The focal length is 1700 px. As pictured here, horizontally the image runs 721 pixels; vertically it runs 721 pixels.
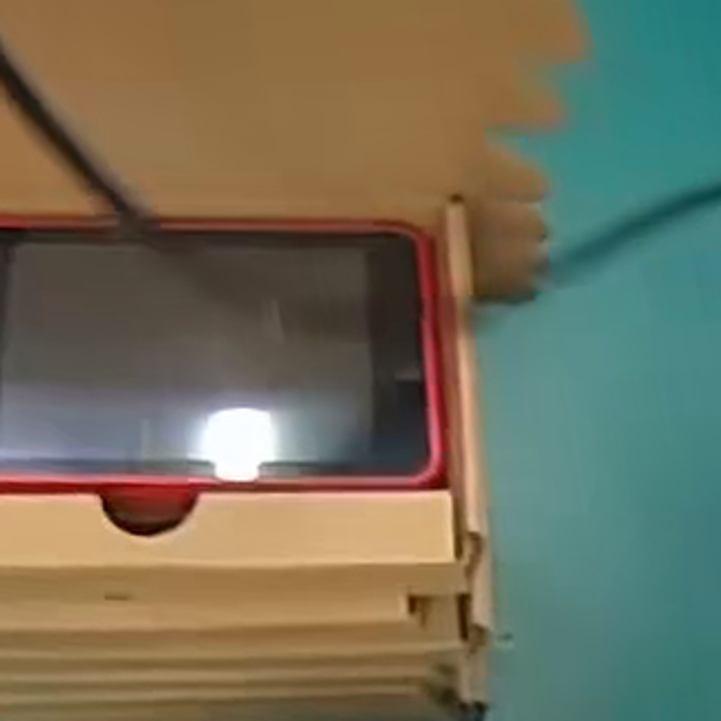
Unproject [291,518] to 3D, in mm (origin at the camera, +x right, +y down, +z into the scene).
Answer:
(-13, 30, 324)

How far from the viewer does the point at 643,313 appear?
0.525 m

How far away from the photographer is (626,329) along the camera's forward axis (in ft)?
1.727

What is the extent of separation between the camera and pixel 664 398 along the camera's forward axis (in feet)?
1.752

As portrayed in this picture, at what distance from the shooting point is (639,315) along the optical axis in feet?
1.723

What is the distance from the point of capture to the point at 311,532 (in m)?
0.323

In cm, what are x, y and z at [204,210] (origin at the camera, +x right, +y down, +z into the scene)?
(-3.3, -3.1, 35.5)

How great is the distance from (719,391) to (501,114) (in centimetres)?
21.1

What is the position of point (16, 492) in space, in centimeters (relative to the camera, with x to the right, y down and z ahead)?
(-6.5, 2.5, 32.3)

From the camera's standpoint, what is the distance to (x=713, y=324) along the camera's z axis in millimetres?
528

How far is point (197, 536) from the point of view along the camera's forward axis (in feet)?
1.051

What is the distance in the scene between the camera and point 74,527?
318 millimetres

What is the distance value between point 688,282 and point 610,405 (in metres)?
0.045

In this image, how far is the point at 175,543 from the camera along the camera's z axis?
31.9 centimetres
